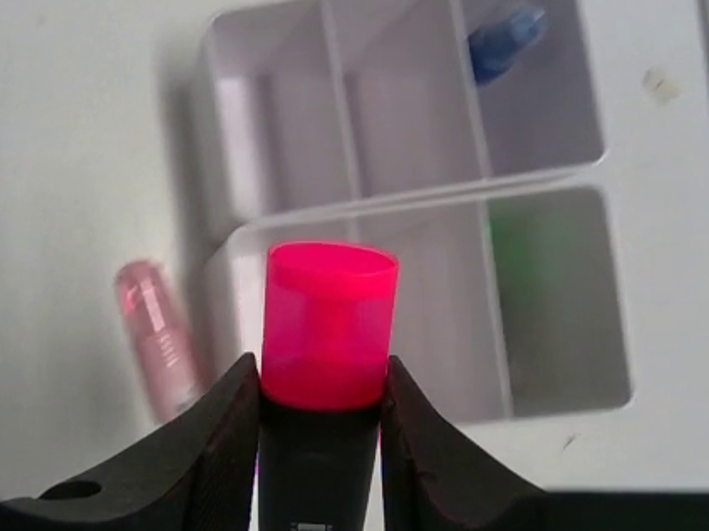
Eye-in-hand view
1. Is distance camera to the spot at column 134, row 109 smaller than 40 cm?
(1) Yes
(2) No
1
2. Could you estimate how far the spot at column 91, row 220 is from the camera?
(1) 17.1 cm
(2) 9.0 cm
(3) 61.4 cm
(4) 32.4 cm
4
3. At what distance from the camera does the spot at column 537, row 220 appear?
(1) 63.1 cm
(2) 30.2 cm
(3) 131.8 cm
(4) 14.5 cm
2
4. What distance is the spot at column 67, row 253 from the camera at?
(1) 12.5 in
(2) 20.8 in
1
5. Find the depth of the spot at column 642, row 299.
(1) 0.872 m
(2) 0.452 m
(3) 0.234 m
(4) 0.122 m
2
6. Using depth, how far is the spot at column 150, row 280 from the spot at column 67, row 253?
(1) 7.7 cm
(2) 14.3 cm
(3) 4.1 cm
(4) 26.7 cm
3
